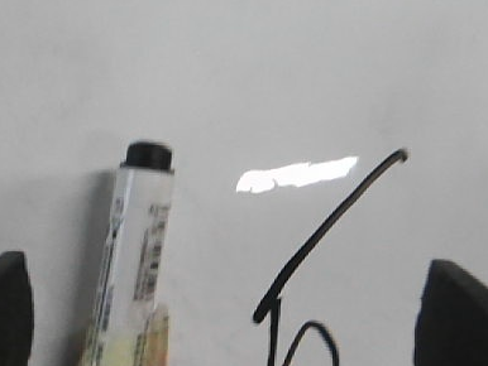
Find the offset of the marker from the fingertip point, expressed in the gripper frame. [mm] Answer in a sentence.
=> Seen from the gripper's frame, the fingertips reach the marker by moving 29 millimetres left, 43 millimetres down and 46 millimetres forward.
